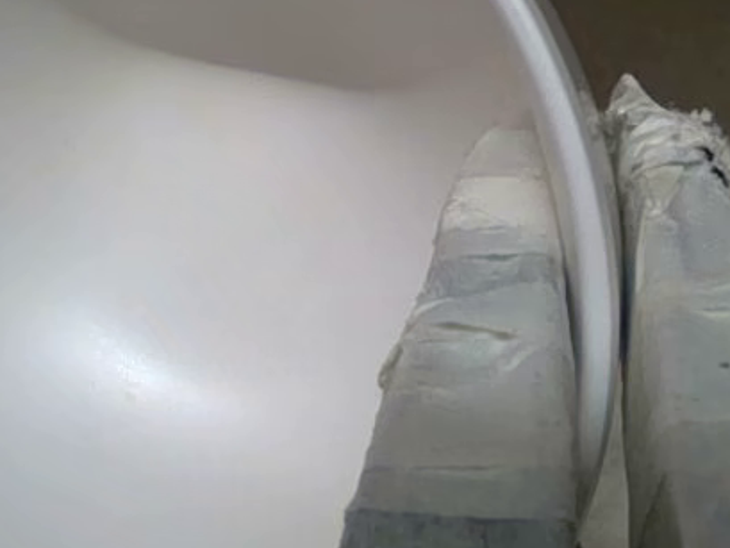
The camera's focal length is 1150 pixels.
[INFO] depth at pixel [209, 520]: 161 mm
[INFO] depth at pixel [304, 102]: 158 mm
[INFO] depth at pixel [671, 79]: 677 mm
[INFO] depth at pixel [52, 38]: 158 mm
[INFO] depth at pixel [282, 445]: 165 mm
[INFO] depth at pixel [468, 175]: 113 mm
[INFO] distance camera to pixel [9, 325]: 166 mm
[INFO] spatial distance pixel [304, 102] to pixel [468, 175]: 51 mm
